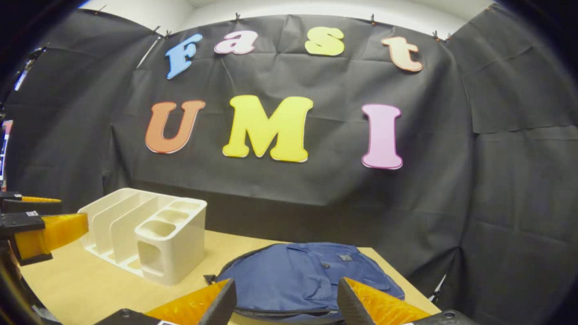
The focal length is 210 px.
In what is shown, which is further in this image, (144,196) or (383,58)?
(383,58)

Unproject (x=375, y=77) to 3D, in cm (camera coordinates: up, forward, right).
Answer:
(48.0, 89.4, 40.1)

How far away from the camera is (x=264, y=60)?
97.0cm

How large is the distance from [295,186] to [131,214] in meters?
0.605

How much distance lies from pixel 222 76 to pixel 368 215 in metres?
1.002

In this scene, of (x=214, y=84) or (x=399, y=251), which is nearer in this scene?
(x=399, y=251)

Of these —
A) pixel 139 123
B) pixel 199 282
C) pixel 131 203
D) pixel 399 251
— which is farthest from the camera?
pixel 139 123

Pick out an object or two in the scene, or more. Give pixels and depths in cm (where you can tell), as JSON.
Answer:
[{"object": "schoolbag", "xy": [302, 276]}, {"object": "bookshelf", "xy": [142, 227], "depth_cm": 38.6}]

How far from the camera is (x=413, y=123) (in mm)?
821

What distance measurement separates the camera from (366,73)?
35.71 inches

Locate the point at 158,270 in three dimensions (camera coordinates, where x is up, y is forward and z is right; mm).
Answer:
(-266, 366, -309)

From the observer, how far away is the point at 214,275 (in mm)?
442

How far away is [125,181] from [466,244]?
1.628 meters

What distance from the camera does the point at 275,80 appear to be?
0.945 metres

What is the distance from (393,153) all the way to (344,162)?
8.44 inches

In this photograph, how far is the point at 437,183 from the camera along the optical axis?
29.96 inches

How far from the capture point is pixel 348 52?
3.088ft

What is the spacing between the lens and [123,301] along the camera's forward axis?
0.800 feet
